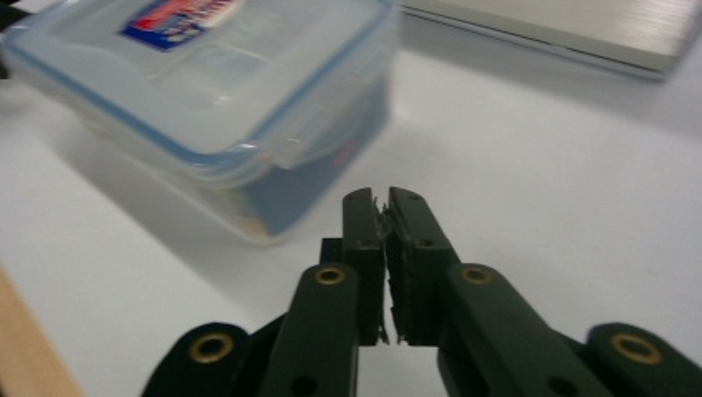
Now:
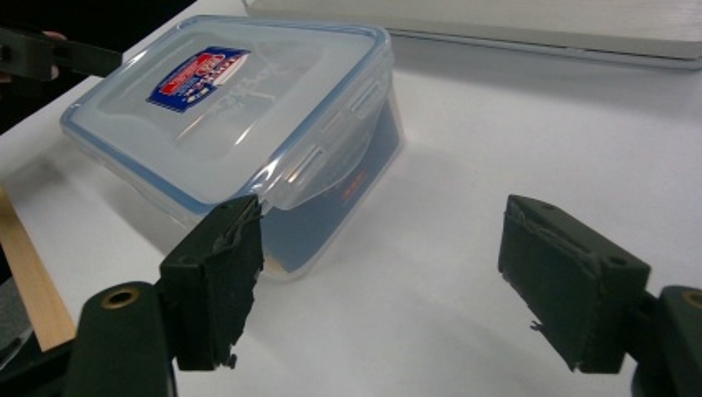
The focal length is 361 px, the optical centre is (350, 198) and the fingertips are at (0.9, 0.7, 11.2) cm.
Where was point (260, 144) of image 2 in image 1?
[258, 97]
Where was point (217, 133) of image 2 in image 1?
[207, 80]
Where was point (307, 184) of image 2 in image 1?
[306, 145]
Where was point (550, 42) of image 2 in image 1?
[536, 36]
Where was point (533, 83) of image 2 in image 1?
[517, 74]
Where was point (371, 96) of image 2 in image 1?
[376, 62]
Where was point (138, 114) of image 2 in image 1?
[106, 48]
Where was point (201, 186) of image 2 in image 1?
[189, 134]
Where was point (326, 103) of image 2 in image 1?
[334, 62]
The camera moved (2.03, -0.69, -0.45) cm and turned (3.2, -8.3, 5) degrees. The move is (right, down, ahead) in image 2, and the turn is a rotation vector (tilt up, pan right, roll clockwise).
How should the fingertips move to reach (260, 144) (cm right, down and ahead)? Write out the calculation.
In image 1: (258, 97)
Lens distortion: small
Corrected for the turn = (258, 97) rotated by (-3.2, 8.3, -5) degrees = (306, 127)
Disparity in x = 306 - 260 = 46 px
Pixels from centre = 306 - 350 = -44 px
Depth = (focal length × move right - pixels from centre × move ahead) / disparity = (361 × 2.03 - (-44) × (-0.45)) / 46 = (732.83 - 19.8) / 46 = 713.03 / 46 = 15.5 cm
Right of the camera = (x - centre x) × depth / focal length = (260 - 350) × 15.5 / 361 = -3.9 cm
Down from the camera = (y - centre y) × depth / focal length = (144 - 198) × 15.5 / 361 = -2.3 cm
Offset = (right, down, depth) - fingertips = (-3.9, -2.3, 15.5) - (0.9, 0.7, 11.2) = (-4.8, -3.0, 4.3) cm
If I closed now, would that point be between the fingertips? no
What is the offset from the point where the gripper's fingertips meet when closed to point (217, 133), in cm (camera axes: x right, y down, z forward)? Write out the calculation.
In image 1: (207, 80)
Lens distortion: small
Corrected for the turn = (207, 80) rotated by (-3.2, 8.3, -5) degrees = (258, 117)
Disparity in x = 258 - 217 = 41 px
Pixels from centre = 258 - 350 = -92 px
Depth = (focal length × move right - pixels from centre × move ahead) / disparity = (361 × 2.03 - (-92) × (-0.45)) / 41 = (732.83 - 41.4) / 41 = 691.43 / 41 = 16.9 cm
Right of the camera = (x - centre x) × depth / focal length = (217 - 350) × 16.9 / 361 = -6.2 cm
Down from the camera = (y - centre y) × depth / focal length = (133 - 198) × 16.9 / 361 = -3.0 cm
Offset = (right, down, depth) - fingertips = (-6.2, -3.0, 16.9) - (0.9, 0.7, 11.2) = (-7.1, -3.7, 5.7) cm
If I closed now, would that point be between the fingertips? no
